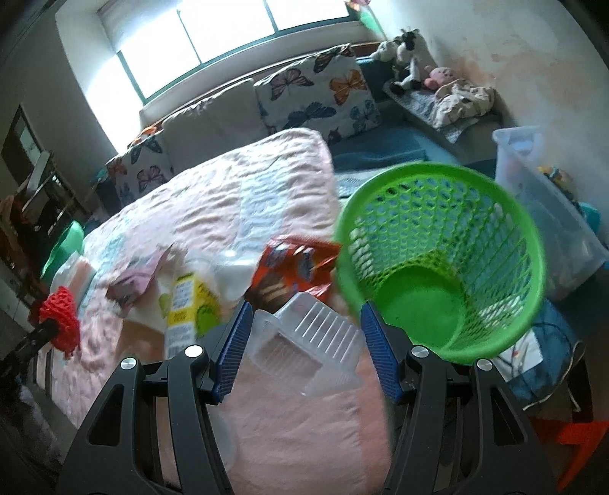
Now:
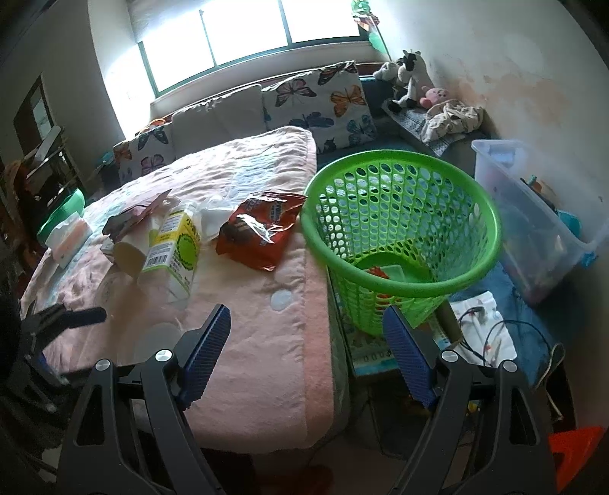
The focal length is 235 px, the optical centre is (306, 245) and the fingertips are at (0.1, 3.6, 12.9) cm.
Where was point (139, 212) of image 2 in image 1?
[141, 286]
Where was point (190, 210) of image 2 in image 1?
[200, 266]
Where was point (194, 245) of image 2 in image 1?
[213, 313]
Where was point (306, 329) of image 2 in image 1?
[361, 414]
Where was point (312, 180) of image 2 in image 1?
[341, 215]
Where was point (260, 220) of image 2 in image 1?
[288, 281]
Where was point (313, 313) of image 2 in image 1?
[367, 396]
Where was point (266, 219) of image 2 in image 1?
[295, 277]
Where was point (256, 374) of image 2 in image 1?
[314, 459]
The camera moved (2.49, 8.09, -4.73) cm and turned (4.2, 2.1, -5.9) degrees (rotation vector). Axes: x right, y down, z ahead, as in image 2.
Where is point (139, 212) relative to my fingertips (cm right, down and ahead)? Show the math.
In image 1: (141, 286)
Lens distortion: too large to triangulate
Depth by eye ≈ 23.7 cm
Right of the camera ≈ -20.9 cm
Down from the camera ≈ -4.1 cm
From the fingertips = (right, down, depth) - fingertips = (-20.9, -4.1, 23.7) - (0.1, 3.6, 12.9) = (-21.0, -7.7, 10.8) cm
Is that point where the fingertips would close? no
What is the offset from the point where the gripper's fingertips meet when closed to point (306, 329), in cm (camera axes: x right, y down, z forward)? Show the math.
In image 1: (361, 414)
Lens distortion: too large to triangulate
Depth by eye ≈ 18.9 cm
Right of the camera ≈ 0.0 cm
Down from the camera ≈ 7.1 cm
From the fingertips = (right, down, depth) - fingertips = (0.0, 7.1, 18.9) - (0.1, 3.6, 12.9) = (-0.1, 3.5, 6.0) cm
Is that point where the fingertips would close? no
